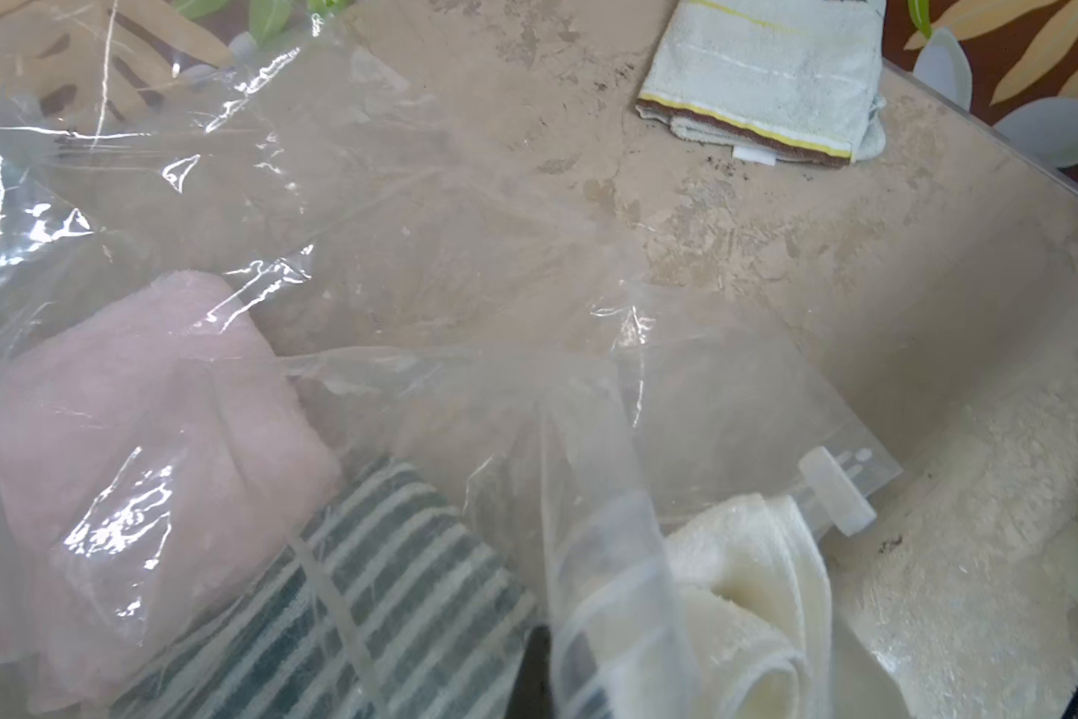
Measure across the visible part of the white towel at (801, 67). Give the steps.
Physical span: about 17.9 cm
Opposite edges: (672, 19), (880, 97)
Span in the image = sqrt((880 - 672)^2 + (97 - 19)^2) = 222 px
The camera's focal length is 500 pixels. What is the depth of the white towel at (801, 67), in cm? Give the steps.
Distance = focal length * physical span / span in the image = 500 * 17.9 / 222 = 40.3 cm
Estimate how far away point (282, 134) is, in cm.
40.6
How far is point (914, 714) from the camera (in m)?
0.27
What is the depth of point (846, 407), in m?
0.33
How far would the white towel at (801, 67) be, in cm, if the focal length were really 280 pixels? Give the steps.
Distance = focal length * physical span / span in the image = 280 * 17.9 / 222 = 22.6 cm
